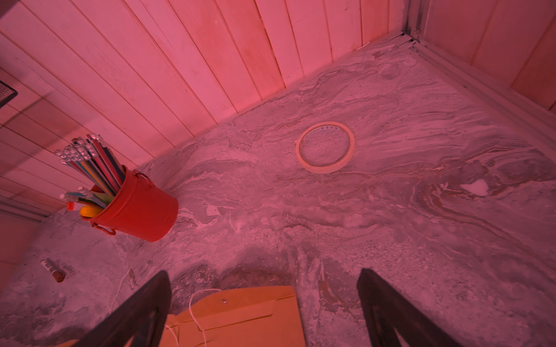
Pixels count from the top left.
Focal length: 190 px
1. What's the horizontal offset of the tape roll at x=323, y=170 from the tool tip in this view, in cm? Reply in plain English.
The side-to-side move that centers the gripper on the tape roll at x=323, y=170 is 8.6 cm to the right.
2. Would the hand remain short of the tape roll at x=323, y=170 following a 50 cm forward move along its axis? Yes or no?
No.
